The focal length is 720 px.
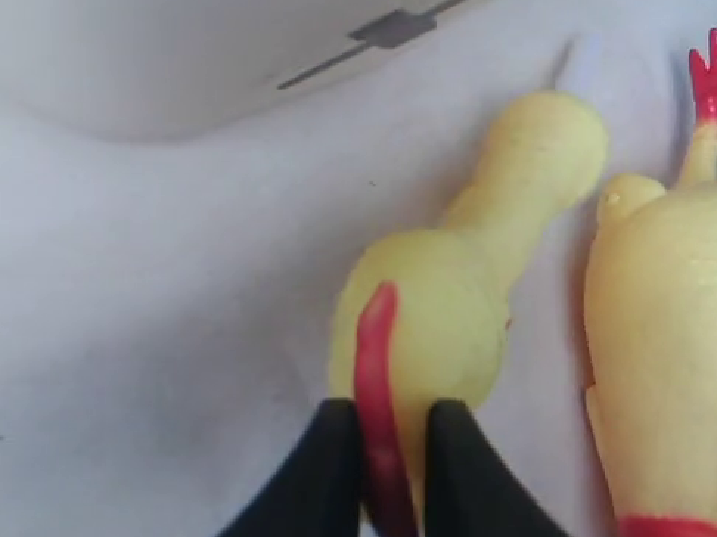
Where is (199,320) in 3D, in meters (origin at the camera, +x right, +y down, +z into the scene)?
(-0.041, 0.014, 0.191)

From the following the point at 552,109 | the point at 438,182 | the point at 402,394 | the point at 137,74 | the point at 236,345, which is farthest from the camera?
the point at 438,182

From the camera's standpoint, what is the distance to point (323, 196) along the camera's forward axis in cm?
22.2

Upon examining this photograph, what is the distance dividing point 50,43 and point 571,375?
206mm

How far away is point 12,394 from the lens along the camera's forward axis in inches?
6.44

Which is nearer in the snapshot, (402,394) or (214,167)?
(402,394)

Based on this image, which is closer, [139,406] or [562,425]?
[139,406]

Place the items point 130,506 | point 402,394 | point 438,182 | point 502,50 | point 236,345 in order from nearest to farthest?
point 402,394, point 130,506, point 236,345, point 438,182, point 502,50

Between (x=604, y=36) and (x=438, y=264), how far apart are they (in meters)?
0.250

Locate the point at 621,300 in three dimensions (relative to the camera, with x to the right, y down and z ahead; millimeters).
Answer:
(85, 10, 233)

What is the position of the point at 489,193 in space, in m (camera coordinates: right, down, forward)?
(0.034, -0.019, 0.188)

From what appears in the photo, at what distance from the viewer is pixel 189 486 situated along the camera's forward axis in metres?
0.182

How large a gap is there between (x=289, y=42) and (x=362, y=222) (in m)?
0.097

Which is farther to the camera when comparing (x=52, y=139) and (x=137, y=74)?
(x=52, y=139)

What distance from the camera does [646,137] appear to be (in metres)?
0.337

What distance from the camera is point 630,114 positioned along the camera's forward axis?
334 millimetres

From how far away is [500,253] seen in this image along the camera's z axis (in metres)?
0.173

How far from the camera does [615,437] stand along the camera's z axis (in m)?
0.236

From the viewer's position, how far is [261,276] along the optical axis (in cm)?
20.4

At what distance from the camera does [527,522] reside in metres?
0.080

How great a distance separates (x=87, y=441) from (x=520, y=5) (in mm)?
237

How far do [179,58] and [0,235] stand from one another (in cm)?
6.4
